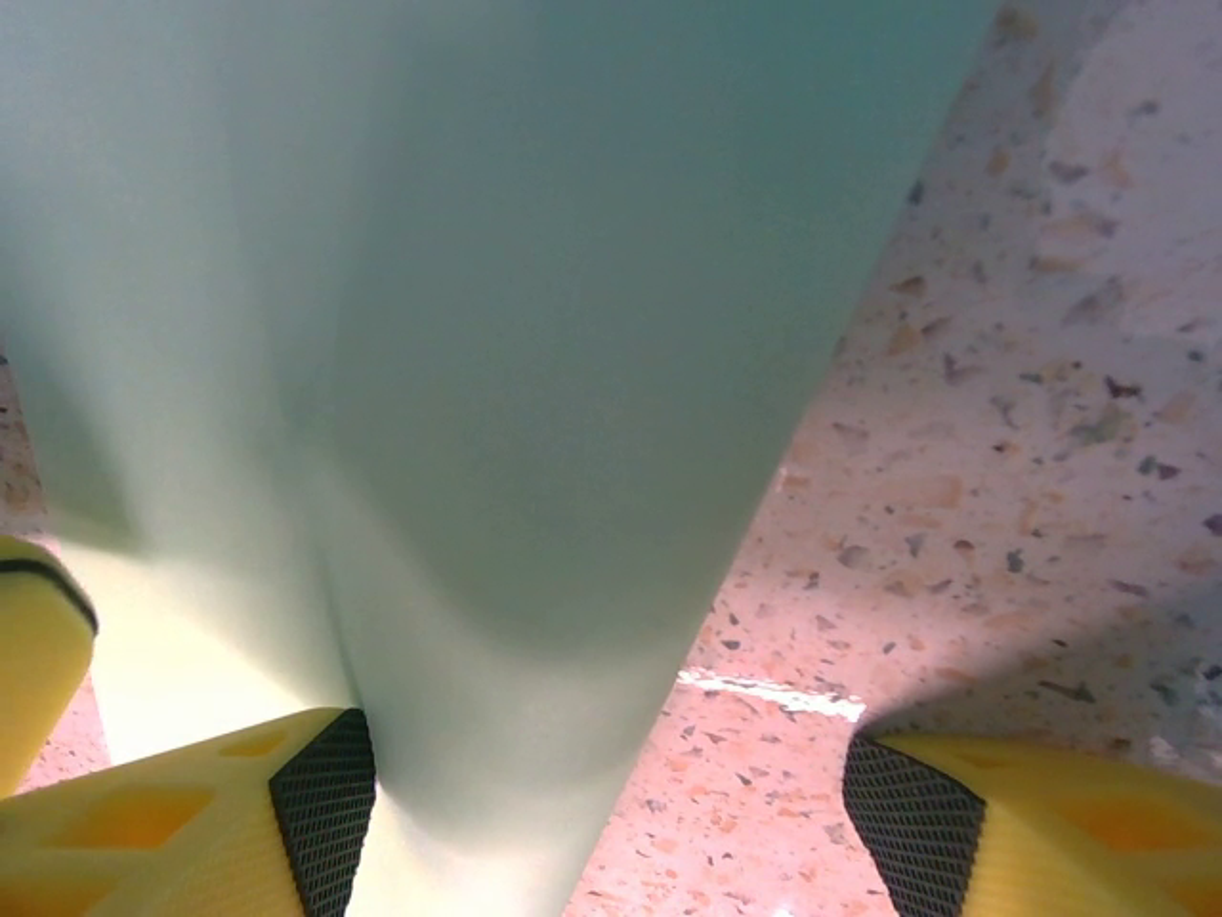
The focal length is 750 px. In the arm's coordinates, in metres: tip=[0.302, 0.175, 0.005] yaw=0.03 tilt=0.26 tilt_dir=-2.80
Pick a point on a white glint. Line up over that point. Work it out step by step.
White glint: at (799, 702)
Going straight down, the gripper lands at: (631, 722)
Gap right in the picture: about 0.019 m
Gap up in the picture: about 0.009 m
Picture right, in the arm's axes = (cos(yaw), sin(yaw)) = (cos(0.03), sin(0.03)) = (1.000, 0.030)
Picture up, in the arm's axes = (-sin(yaw), cos(yaw)) = (-0.030, 1.000)
Move = gap right * picture right + gap up * picture up = 0.019 * (1.000, 0.030) + 0.009 * (-0.030, 1.000) = (0.019, 0.010) m
Goal = tip + move = (0.302, 0.175) + (0.019, 0.010) = (0.321, 0.185) m
Distance to move = sqrt(0.019^2 + 0.010^2) = 0.021 m
Lined up before the move (within 0.02 m)? 0.021 >= 0.02, so no
